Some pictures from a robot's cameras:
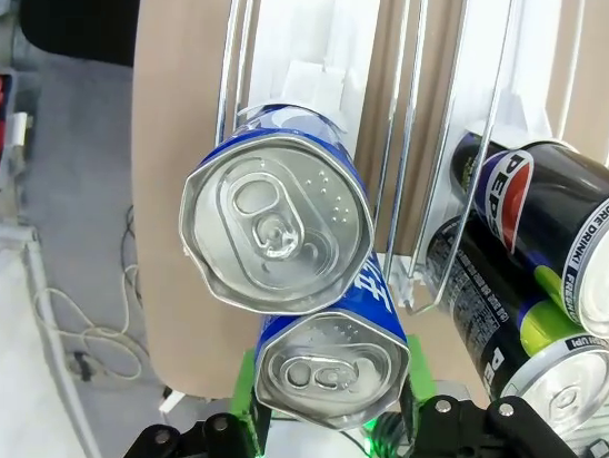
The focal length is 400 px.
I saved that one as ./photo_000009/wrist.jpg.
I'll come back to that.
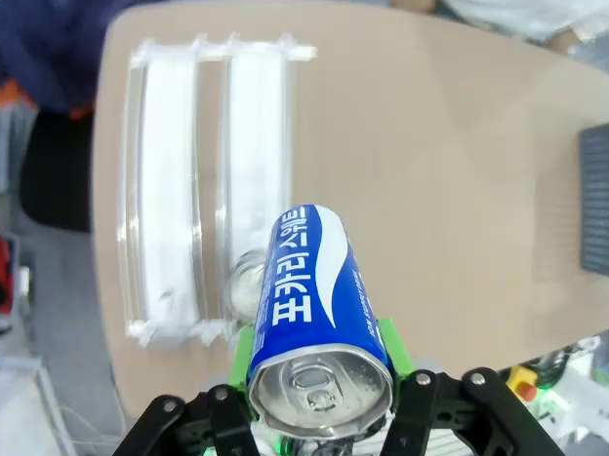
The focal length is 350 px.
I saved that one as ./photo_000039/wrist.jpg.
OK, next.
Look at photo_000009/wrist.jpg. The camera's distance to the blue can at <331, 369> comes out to 12cm.
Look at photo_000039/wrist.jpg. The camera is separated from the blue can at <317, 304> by 12cm.
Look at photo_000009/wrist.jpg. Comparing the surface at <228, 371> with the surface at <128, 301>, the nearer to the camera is the surface at <228, 371>.
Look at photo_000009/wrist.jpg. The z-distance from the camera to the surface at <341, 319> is 12cm.
